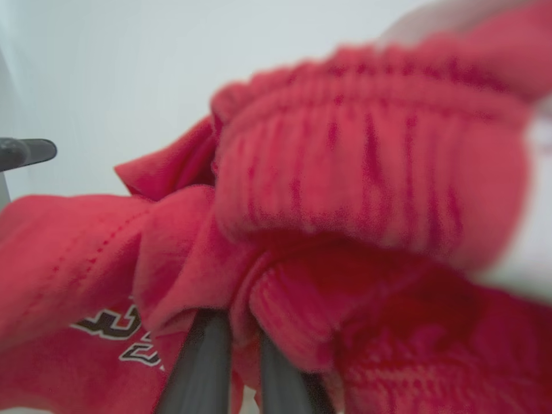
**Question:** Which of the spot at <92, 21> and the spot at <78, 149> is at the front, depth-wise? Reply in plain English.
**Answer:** The spot at <92, 21> is closer to the camera.

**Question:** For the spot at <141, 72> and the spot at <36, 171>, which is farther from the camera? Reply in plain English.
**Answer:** Looks like the spot at <36, 171>.

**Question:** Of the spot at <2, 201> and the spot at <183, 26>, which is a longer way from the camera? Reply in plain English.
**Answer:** The more distant is the spot at <2, 201>.

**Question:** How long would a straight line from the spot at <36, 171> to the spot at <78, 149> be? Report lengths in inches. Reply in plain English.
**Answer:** 7.9 in

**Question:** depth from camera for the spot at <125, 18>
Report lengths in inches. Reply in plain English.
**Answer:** Depth: 22.6 in.

